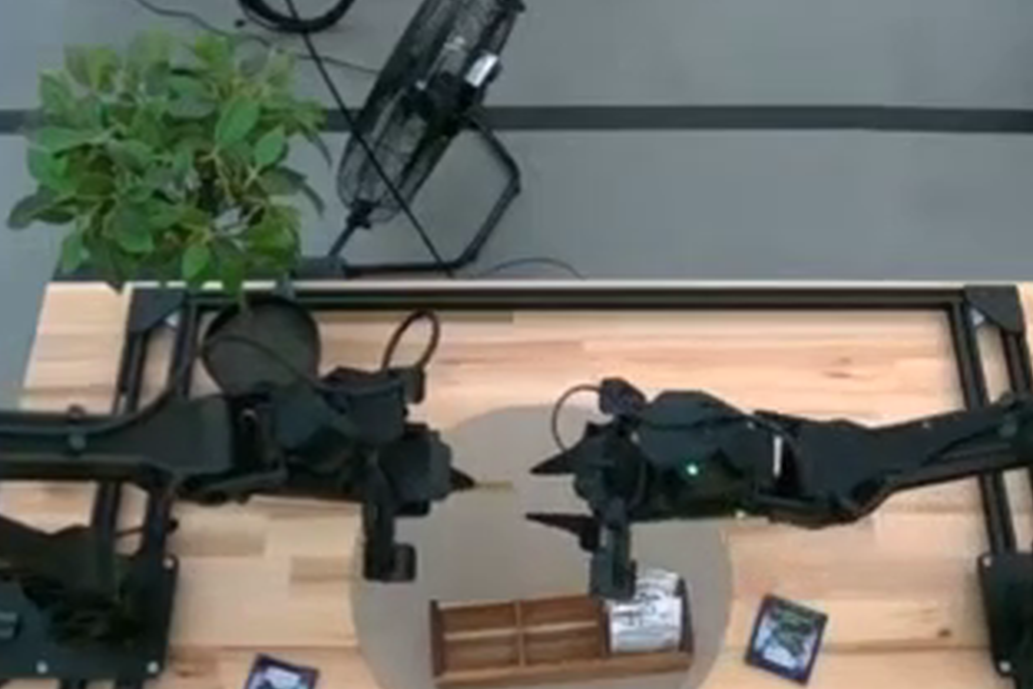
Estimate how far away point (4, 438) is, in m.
0.70
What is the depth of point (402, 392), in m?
0.88
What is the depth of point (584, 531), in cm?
86.8
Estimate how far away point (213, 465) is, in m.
0.75
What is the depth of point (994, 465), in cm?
72.5
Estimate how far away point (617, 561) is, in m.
0.85
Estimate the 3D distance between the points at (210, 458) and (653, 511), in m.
0.34
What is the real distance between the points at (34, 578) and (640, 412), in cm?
52.2
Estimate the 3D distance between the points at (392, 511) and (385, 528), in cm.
1.6
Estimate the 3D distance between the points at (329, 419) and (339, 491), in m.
0.11
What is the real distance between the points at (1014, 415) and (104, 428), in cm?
62.4
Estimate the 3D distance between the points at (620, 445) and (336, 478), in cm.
22.6
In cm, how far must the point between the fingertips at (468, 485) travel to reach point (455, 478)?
2.5
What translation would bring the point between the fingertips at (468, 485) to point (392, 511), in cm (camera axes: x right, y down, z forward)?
-5.9, 2.1, -6.5
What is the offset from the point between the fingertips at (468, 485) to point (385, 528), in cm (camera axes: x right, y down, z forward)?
-6.3, 3.4, -7.0
